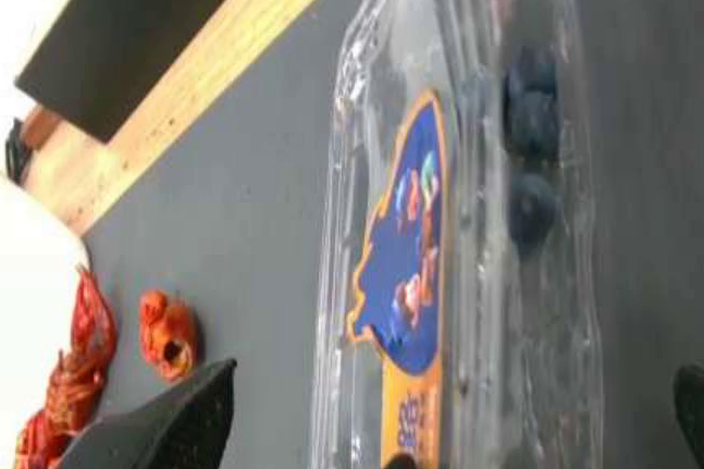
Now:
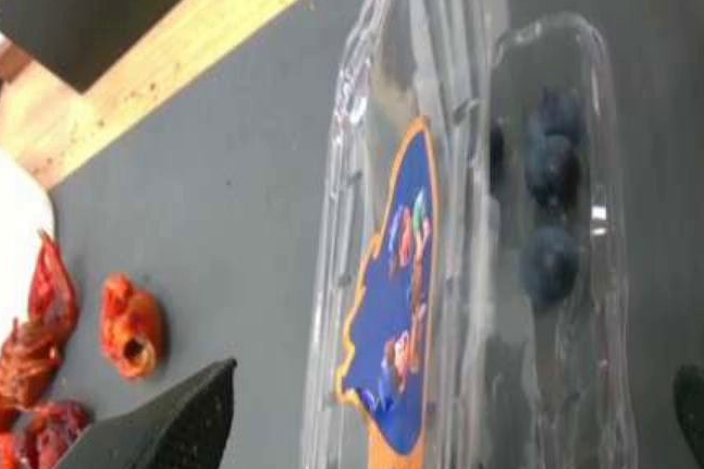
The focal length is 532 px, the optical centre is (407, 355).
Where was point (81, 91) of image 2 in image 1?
[105, 142]
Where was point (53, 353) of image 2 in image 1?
[97, 377]
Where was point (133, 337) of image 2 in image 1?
[171, 340]
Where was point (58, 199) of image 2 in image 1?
[91, 242]
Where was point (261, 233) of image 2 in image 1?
[281, 227]
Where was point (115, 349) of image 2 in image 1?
[156, 353]
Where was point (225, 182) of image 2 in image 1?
[244, 190]
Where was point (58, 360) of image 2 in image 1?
[101, 383]
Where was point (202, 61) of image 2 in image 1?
[215, 88]
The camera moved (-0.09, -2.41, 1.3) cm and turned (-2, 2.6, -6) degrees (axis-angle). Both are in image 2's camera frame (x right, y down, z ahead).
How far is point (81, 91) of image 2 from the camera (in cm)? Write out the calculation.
Same point in image 1: (105, 142)
Lens distortion: small, but non-square pixels can throw off triangulation
Depth by eye ≈ 47.5 cm
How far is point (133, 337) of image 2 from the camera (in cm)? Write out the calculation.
Same point in image 1: (171, 340)
Lens distortion: small
With the camera's turn undone = (171, 340) rotated by (2, -2.6, 6) degrees = (145, 294)
Parallax in y = 294 - 337 = -43 px
Pixels from centre = 294 - 355 = -61 px
Depth = (focal length * move down - pixels from centre * move ahead) / parallax = (532 * (-2.41) - (-61) * 1.3) / (-43) = (-1282.12 - (-79.3)) / (-43) = -1202.82 / (-43) = 28.0 cm
